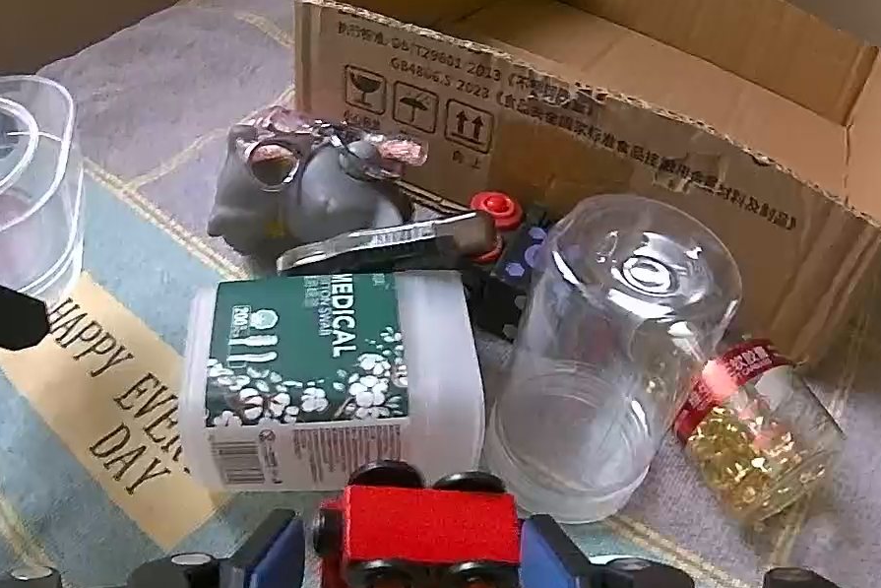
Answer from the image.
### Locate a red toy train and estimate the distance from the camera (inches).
(419,560), 5.8 in

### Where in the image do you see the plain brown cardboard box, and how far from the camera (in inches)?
(646,117), 9.2 in

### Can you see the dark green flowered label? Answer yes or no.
Yes

